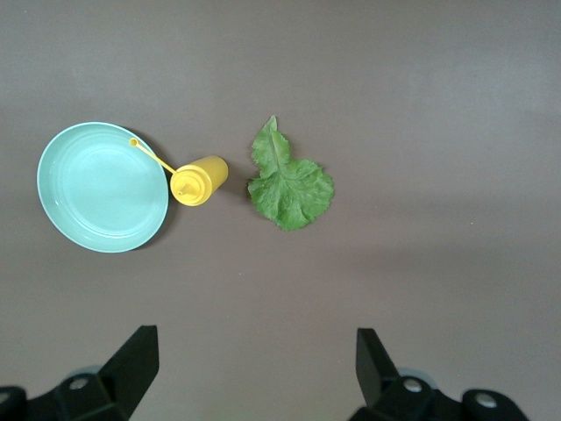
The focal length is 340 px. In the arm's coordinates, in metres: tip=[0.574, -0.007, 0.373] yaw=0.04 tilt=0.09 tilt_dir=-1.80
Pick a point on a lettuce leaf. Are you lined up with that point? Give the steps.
Lettuce leaf: at (291, 192)
Spot straight below the gripper: (279, 203)
Offset right in the picture ≈ 0.019 m
Offset up in the picture ≈ 0.016 m
Picture right, in the arm's axes = (cos(yaw), sin(yaw)) = (cos(0.04), sin(0.04)) = (0.999, 0.040)
Picture up, in the arm's axes = (-sin(yaw), cos(yaw)) = (-0.040, 0.999)
Move = offset right × picture right + offset up × picture up = 0.019 × (0.999, 0.040) + 0.016 × (-0.040, 0.999) = (0.018, 0.017) m
Target = tip + move = (0.574, -0.007) + (0.018, 0.017) = (0.592, 0.010) m
Distance to move = √(0.018² + 0.017²) = 0.025 m
Lined up (within 0.02 m)? 0.025 ≥ 0.02, so no
